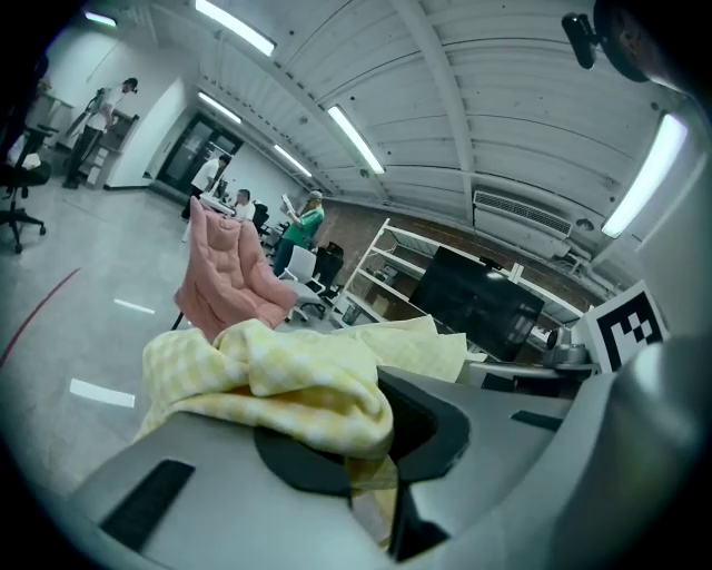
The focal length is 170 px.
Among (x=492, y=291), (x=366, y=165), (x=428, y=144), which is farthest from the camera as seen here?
(x=366, y=165)

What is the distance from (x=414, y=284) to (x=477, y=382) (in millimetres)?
2759

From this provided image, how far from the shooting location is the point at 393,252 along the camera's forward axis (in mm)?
3109

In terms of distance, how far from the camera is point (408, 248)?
294.8 centimetres

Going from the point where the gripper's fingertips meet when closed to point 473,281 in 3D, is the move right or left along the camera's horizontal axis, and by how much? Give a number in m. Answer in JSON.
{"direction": "right", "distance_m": 1.153}

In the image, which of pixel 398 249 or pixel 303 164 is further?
pixel 303 164

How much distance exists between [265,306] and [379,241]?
2758 mm

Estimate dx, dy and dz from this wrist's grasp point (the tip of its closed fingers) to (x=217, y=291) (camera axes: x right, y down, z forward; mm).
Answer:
(-607, -23, 493)

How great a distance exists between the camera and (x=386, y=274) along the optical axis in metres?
2.743

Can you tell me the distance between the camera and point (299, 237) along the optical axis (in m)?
2.184

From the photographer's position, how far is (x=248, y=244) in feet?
3.537

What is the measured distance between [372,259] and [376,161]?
1.787m

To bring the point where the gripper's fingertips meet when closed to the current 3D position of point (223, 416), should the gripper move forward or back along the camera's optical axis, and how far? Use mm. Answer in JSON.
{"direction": "back", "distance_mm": 52}

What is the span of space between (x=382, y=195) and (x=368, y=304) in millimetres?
2448

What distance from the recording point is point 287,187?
4902 millimetres

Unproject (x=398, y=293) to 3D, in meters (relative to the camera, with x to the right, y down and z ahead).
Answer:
(0.551, 0.123, 2.165)

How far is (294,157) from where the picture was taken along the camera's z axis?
347.5 centimetres

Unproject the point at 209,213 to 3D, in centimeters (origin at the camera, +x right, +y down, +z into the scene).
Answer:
(-81.0, -39.1, 71.0)

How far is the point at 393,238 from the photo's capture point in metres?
3.178

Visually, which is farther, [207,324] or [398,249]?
[398,249]

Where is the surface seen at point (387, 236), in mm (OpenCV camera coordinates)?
(619, -954, 3275)

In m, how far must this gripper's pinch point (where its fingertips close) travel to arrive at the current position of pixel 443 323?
1.725

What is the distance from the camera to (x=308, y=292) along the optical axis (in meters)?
2.149

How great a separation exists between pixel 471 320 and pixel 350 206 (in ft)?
13.236

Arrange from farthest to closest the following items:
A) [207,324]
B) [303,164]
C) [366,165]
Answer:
[303,164] → [366,165] → [207,324]

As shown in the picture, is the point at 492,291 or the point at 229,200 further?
the point at 229,200

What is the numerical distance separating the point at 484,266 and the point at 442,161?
5.081ft
